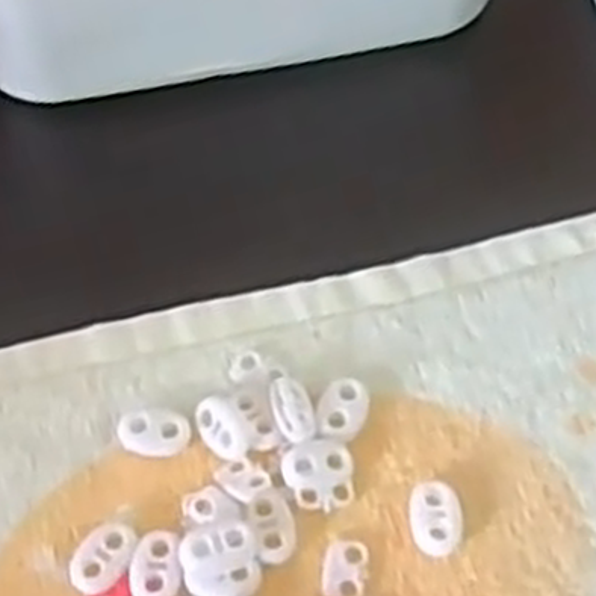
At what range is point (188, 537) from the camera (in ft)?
1.15

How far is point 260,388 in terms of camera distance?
15.20 inches

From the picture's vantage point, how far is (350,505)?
14.47 inches

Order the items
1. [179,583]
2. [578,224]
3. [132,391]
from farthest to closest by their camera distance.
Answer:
[578,224], [132,391], [179,583]

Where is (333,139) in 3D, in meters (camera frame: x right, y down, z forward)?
(0.016, -0.071, 0.531)

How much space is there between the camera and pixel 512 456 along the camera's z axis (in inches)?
14.91

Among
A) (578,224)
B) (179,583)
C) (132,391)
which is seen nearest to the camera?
(179,583)

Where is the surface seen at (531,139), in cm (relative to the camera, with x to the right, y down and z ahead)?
(10.3, -7.0, 52.3)

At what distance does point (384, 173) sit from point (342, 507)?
0.690ft

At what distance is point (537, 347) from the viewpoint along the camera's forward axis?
0.40 metres

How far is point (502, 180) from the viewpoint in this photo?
1.753 feet

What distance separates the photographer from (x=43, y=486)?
372 millimetres

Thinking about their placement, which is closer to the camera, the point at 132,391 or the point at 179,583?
the point at 179,583

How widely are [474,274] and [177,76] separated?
136 mm

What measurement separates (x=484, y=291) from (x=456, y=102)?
139mm

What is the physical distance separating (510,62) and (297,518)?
0.786 feet

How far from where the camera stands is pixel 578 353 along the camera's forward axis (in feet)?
1.31

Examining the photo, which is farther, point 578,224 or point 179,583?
point 578,224

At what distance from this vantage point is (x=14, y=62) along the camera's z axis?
43.2 cm

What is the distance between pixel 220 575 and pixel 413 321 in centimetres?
10.8

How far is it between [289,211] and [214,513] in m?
0.21

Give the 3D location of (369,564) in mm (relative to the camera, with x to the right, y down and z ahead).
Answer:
(21, 77, 358)
